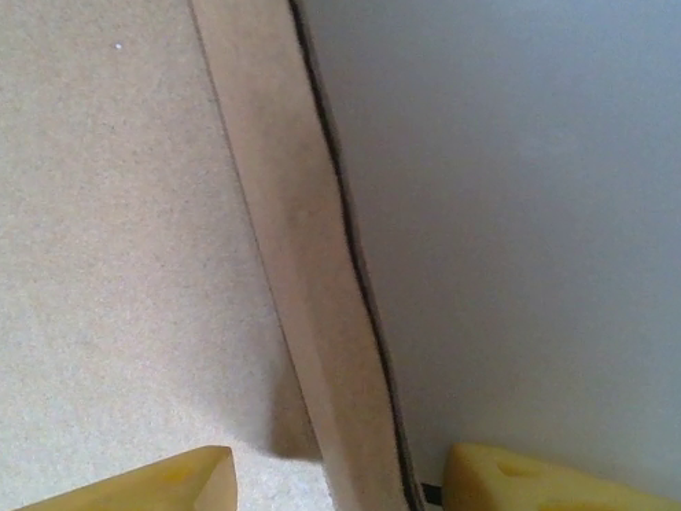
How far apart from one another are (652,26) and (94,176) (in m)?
0.10

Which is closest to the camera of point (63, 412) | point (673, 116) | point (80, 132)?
point (673, 116)

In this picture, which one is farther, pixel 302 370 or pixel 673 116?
pixel 302 370

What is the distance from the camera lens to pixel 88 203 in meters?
0.11

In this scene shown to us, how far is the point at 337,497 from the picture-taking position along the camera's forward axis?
3.96 inches

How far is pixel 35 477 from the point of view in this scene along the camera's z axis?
15.5 cm

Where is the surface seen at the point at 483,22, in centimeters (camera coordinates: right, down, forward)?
(1.8, -3.0, 7.1)

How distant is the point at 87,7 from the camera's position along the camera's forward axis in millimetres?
99

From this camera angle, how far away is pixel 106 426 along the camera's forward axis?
132 millimetres

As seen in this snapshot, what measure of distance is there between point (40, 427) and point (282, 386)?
88 mm

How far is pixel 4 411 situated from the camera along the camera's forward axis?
0.501 feet

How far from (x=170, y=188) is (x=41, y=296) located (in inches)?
2.13

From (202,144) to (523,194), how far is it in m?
0.06

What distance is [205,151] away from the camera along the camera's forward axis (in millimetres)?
96

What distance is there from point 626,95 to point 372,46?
3.4 centimetres

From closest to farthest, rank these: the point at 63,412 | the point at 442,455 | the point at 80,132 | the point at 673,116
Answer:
the point at 673,116 < the point at 442,455 < the point at 80,132 < the point at 63,412

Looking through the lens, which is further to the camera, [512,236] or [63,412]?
[63,412]

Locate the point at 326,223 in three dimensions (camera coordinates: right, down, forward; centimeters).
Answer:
(-0.2, -0.5, 8.9)

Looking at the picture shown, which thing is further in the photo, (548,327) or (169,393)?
(169,393)

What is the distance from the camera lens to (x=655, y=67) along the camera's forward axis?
6.4 cm

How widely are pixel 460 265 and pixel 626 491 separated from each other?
0.121ft

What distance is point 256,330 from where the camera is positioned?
0.10 metres

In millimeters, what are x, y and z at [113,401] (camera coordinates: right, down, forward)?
(-55, 35, 128)
